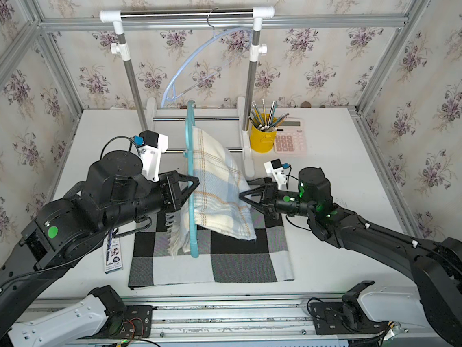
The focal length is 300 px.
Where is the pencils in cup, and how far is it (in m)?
(263, 121), 1.065 m
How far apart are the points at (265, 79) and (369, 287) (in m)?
0.78
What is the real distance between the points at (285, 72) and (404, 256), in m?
0.81
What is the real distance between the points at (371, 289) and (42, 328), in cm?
64.9
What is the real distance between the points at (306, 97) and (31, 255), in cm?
111.4
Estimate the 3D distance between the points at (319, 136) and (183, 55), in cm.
59.8
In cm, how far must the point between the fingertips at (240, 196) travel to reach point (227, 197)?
6.3
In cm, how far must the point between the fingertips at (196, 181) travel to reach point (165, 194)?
10.3
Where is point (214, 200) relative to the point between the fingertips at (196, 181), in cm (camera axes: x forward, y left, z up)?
8.5, -3.7, -5.8
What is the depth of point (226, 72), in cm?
114.8
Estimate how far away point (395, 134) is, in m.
1.08
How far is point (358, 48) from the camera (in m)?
1.08
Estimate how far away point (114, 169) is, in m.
0.40
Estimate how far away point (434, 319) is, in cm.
44.7
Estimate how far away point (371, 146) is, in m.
1.16
